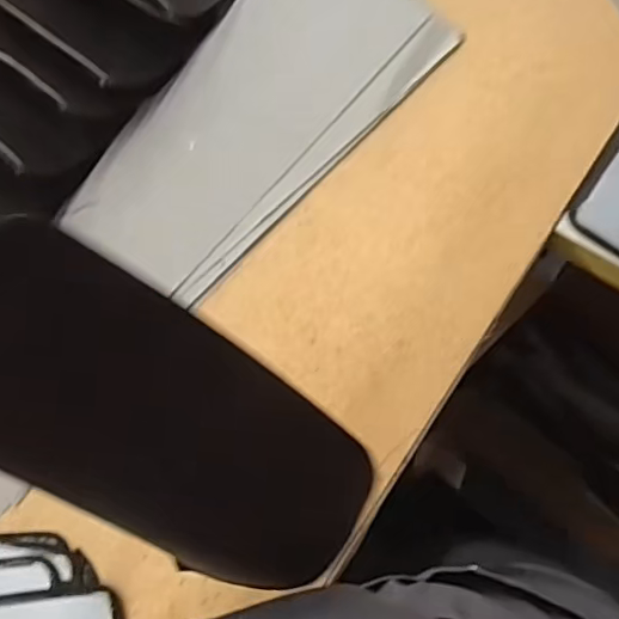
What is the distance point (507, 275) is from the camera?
22.62 inches

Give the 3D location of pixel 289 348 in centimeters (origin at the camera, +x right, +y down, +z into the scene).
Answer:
(-2.0, 3.3, 56.0)

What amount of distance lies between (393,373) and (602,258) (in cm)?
19.3

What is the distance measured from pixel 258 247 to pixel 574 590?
389 millimetres

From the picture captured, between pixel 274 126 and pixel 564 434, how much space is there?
2.648 feet

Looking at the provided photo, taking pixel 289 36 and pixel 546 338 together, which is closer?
pixel 289 36

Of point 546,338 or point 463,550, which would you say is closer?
point 463,550

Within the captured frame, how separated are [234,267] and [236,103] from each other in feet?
0.485

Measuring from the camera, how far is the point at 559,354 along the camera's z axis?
1.152 meters

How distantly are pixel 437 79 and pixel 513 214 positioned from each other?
13.7 cm

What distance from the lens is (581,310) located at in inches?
44.19

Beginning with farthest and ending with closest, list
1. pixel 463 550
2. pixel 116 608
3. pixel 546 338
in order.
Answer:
1. pixel 546 338
2. pixel 463 550
3. pixel 116 608

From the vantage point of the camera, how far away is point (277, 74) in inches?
23.96

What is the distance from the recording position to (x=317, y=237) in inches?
23.25

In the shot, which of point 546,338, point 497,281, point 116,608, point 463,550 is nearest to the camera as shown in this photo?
point 116,608

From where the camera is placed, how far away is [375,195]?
23.57 inches

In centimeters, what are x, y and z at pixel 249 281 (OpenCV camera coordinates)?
(-5.5, -2.3, 57.3)

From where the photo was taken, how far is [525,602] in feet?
1.442

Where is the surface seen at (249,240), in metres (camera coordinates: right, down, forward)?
(-0.056, -0.058, 0.583)

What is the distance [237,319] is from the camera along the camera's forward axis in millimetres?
558

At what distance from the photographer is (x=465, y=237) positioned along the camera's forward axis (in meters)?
0.585

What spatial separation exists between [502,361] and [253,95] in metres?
0.731

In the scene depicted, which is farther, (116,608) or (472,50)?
(472,50)
